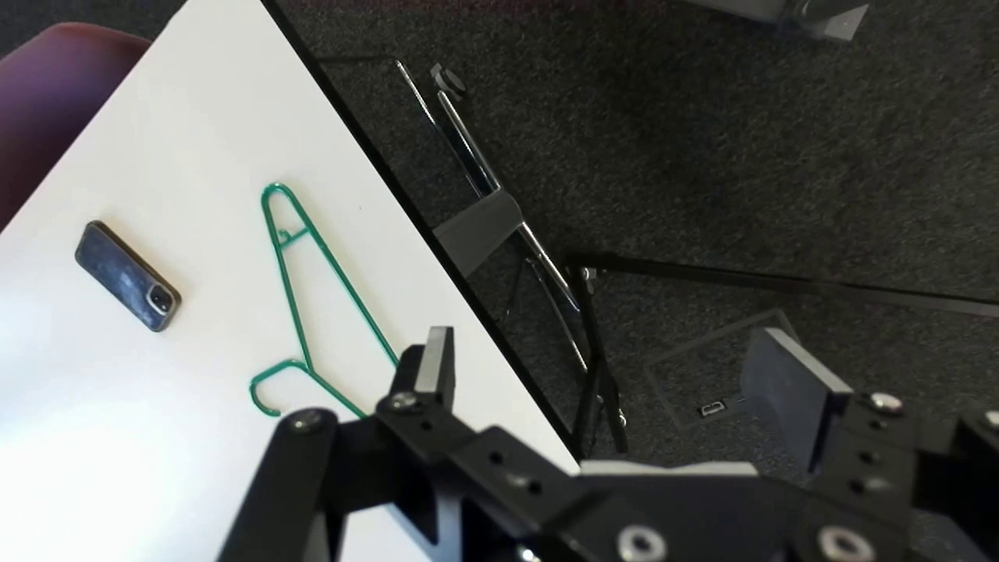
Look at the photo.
Measured along its longest side, the dark phone is about 15.4 centimeters.
